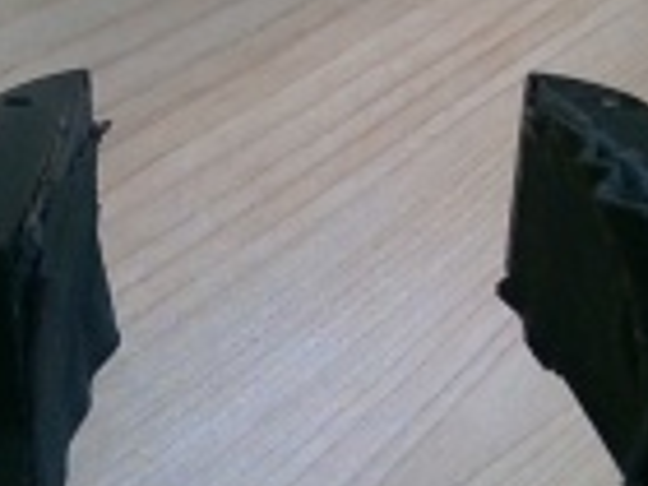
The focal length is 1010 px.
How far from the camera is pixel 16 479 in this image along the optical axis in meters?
0.079

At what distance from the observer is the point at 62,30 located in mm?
143

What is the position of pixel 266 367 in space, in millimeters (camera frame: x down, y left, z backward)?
(20, 10, -166)

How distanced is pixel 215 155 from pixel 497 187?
6.2cm

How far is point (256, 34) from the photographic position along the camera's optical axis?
0.163 m

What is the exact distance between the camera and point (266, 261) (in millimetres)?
165

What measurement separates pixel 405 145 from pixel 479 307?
0.034 m

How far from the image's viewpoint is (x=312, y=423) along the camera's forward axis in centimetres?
17.1

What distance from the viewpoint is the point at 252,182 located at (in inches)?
6.43

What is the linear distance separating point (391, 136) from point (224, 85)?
0.035 m

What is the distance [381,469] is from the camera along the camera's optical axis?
0.180 metres

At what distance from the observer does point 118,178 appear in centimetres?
14.9

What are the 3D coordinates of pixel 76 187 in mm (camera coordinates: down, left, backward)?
(-5, 23, -92)

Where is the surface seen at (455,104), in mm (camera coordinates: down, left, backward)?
(-26, -24, -190)

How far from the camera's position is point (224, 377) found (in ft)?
0.528

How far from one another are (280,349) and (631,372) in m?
0.087
